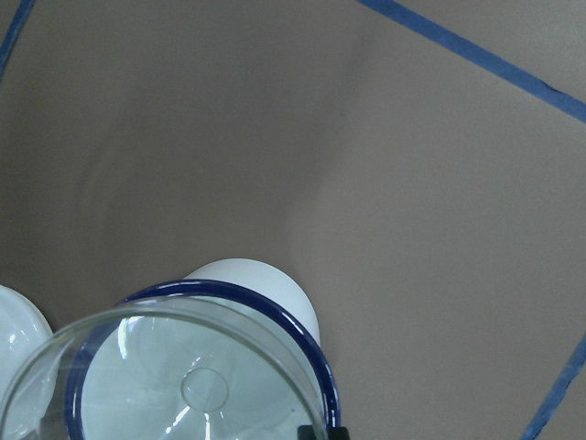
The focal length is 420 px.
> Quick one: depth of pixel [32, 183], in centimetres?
26.6 centimetres.
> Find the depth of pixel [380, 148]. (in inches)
10.0 inches.
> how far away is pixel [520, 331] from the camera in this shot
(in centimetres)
25.9 centimetres.
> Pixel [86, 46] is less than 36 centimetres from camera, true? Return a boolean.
True
